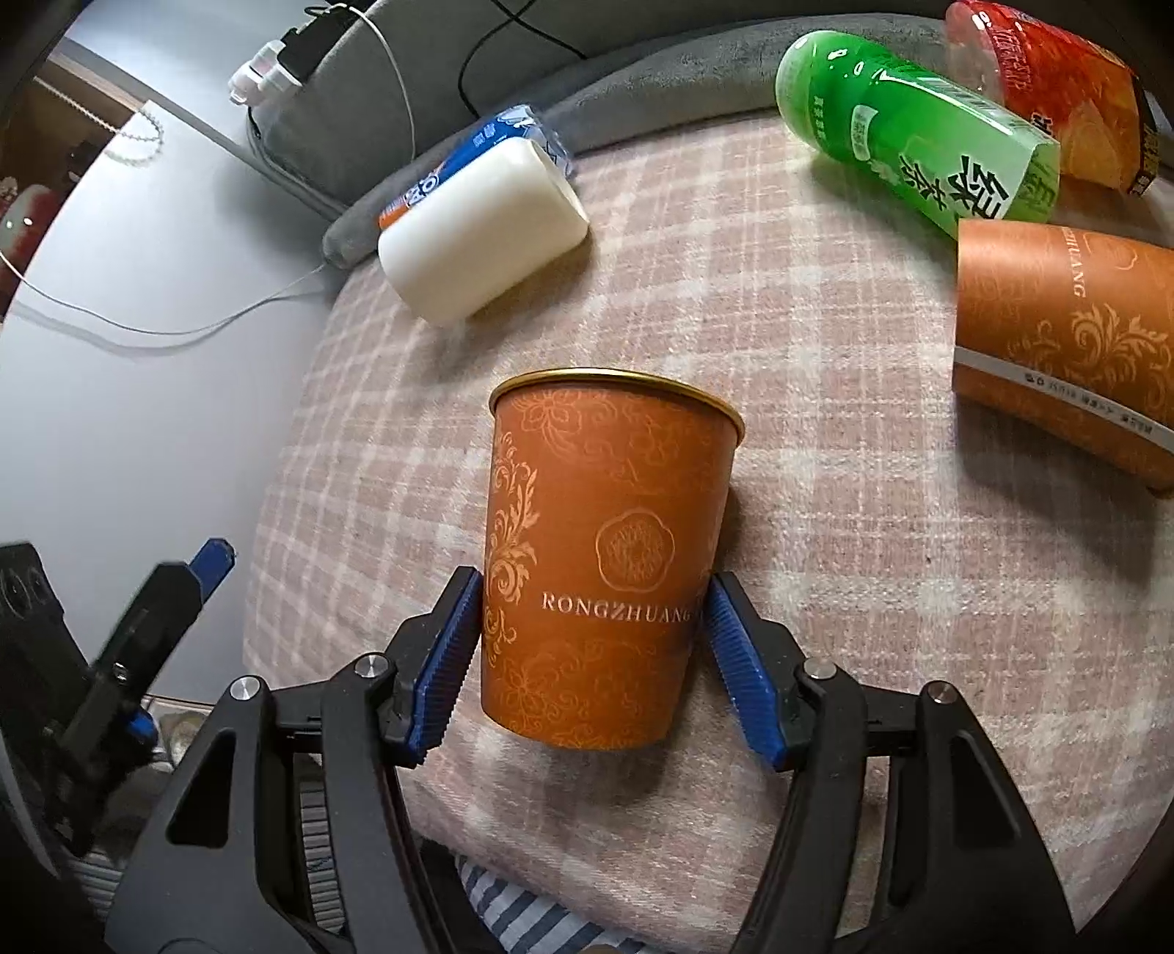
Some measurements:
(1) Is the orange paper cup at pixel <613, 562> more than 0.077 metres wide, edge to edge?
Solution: no
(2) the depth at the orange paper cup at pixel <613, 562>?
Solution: Approximately 9.4 centimetres.
